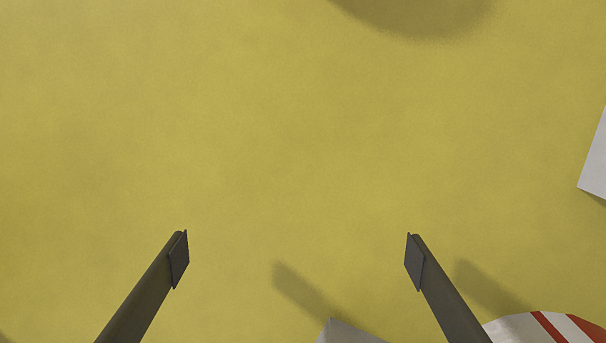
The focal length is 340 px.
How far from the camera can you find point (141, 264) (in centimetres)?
14.0

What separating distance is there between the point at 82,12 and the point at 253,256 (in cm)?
10.5

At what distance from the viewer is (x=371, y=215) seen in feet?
0.423

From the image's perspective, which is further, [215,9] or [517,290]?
[517,290]

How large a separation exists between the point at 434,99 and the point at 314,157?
45 millimetres

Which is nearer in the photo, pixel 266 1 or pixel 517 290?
pixel 266 1

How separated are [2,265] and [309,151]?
138 mm

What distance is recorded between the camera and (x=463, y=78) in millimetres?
114

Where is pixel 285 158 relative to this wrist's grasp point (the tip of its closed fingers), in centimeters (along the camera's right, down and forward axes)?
(-0.5, -2.9, 1.3)

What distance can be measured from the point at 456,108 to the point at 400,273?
0.065 metres

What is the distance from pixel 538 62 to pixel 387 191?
0.064 m

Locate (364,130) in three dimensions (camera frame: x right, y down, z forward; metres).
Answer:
(0.022, -0.014, 0.121)

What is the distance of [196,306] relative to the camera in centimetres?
14.4

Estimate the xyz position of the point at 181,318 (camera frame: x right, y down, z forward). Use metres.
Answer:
(-0.051, 0.062, 0.146)

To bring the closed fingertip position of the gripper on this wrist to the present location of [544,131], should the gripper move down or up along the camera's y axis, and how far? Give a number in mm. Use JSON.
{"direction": "up", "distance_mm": 38}

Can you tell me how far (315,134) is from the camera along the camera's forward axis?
122 millimetres

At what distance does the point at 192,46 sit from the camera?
11.6 cm

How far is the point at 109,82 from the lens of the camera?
0.121 meters

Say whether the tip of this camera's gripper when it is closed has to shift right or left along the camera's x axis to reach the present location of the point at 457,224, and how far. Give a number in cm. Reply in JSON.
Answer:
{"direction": "right", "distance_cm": 6.0}

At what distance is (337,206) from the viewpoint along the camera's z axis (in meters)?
0.129

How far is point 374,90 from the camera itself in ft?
0.383

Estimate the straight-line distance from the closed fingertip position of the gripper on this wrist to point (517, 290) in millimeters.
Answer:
91

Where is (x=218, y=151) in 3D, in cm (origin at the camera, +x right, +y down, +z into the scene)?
(-3.1, -0.7, 12.6)

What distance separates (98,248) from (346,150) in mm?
107
